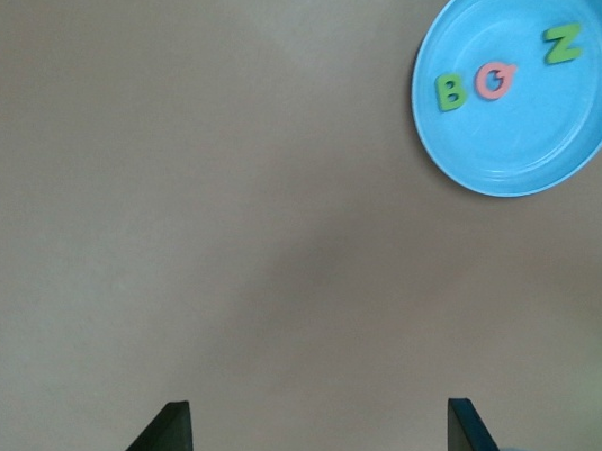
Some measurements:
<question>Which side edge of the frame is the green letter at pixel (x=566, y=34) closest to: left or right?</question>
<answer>Right.</answer>
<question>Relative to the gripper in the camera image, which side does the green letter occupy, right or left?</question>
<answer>Right.</answer>
